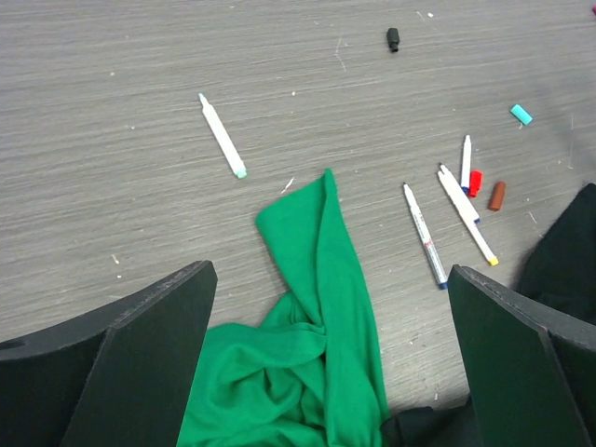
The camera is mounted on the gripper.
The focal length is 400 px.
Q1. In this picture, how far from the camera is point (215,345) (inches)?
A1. Around 13.6 inches.

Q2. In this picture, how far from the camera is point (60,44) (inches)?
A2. Around 18.4 inches.

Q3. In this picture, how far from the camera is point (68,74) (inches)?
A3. Around 18.0 inches.

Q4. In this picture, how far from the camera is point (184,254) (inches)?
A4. Around 16.1 inches.

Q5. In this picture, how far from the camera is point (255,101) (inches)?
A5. Around 18.9 inches.

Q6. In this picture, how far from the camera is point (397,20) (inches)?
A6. Around 22.0 inches.

